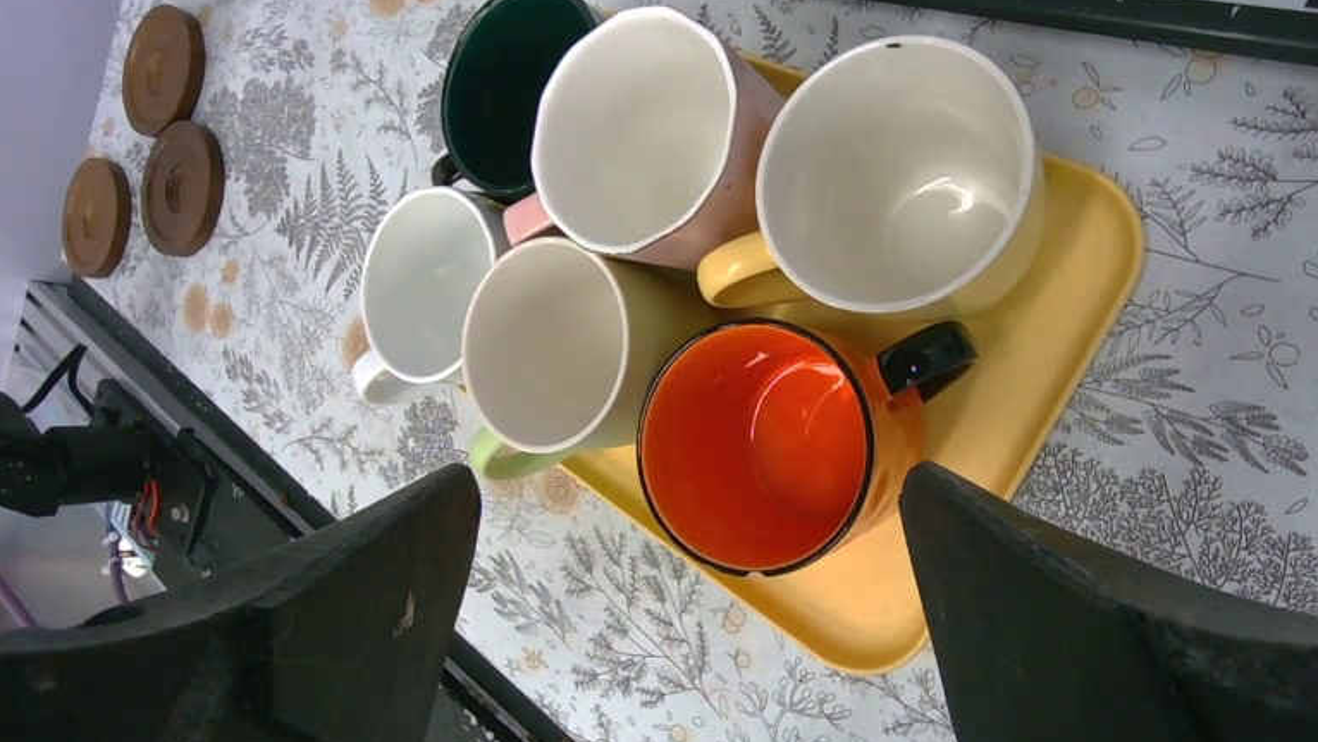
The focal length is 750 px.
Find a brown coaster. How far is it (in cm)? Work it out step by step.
Pixel: (183, 188)
Opposite edges: (182, 121), (182, 255)
Size in pixels = 255 − 121 = 134 px
True size ≈ 10.8 cm
Distance = focal length × true size / size in pixels = 750 × 10.8 / 134 = 60.4 cm
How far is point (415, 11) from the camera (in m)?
0.474
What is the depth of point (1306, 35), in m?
0.234
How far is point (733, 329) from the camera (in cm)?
25.5
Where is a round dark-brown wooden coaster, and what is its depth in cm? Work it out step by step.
Pixel: (95, 202)
Opposite edges: (93, 276), (100, 160)
Size in pixels = √((100 − 93)² + (276 − 160)²) = 116 px
True size ≈ 10.6 cm
Distance = focal length × true size / size in pixels = 750 × 10.6 / 116 = 68.5 cm
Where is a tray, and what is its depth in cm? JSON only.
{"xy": [1038, 334], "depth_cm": 28.6}
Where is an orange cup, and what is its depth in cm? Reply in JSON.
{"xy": [780, 438], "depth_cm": 32.2}
